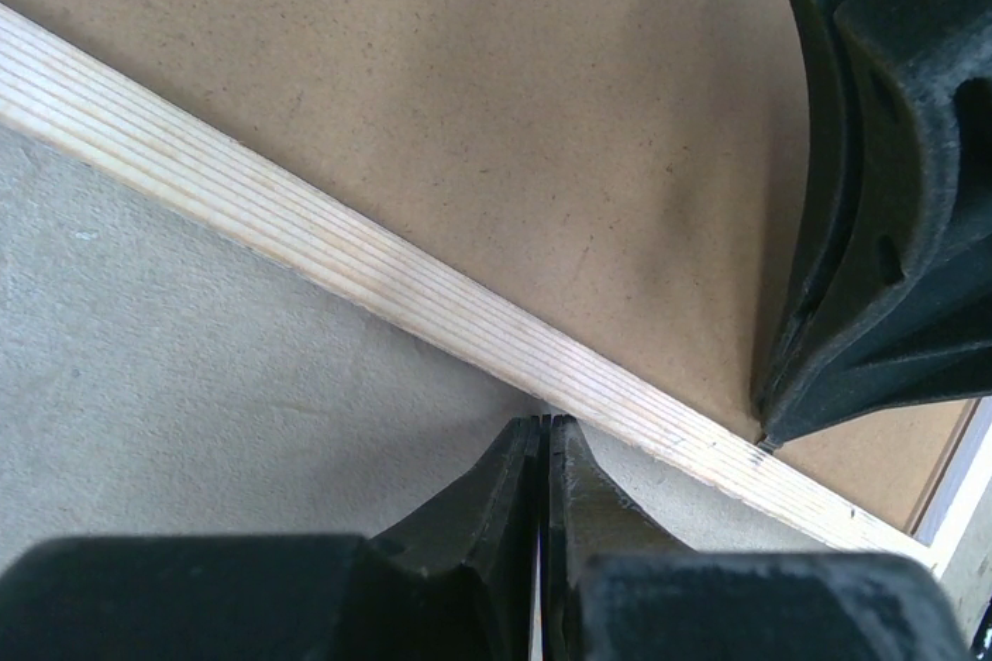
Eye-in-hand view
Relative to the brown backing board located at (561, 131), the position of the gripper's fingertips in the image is lower.
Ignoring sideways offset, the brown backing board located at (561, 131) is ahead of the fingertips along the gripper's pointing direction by 4.0 centimetres.
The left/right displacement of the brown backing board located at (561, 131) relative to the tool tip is 0.4 centimetres to the right.
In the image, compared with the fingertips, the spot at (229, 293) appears higher.
